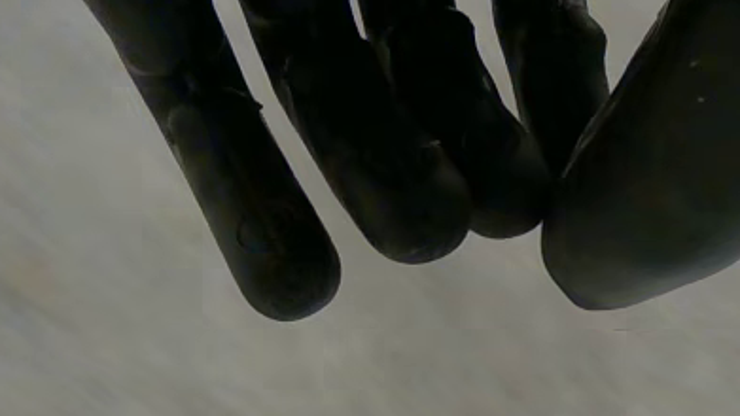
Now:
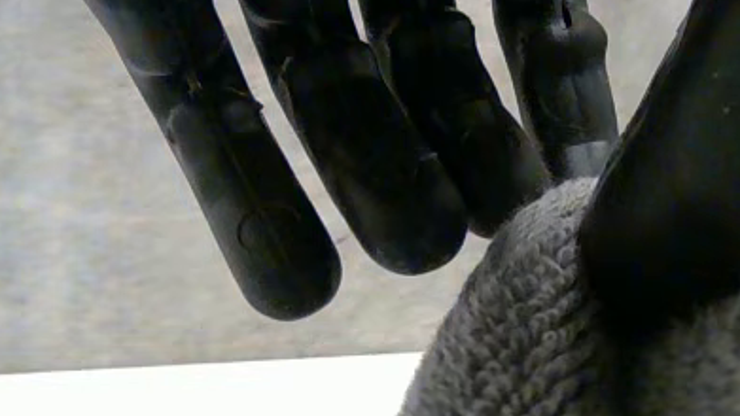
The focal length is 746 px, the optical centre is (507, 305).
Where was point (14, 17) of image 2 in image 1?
out of view
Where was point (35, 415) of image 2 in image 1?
out of view
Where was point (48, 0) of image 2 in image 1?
out of view
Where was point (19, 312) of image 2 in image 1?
out of view
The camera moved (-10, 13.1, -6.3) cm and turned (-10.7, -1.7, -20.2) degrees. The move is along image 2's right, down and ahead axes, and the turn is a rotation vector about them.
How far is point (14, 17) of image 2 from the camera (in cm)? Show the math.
Match in image 1: out of view, so can't triangulate
Depth by eye ≈ 52.2 cm
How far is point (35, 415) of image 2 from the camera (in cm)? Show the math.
Match in image 1: out of view, so can't triangulate
Depth by eye ≈ 49.2 cm
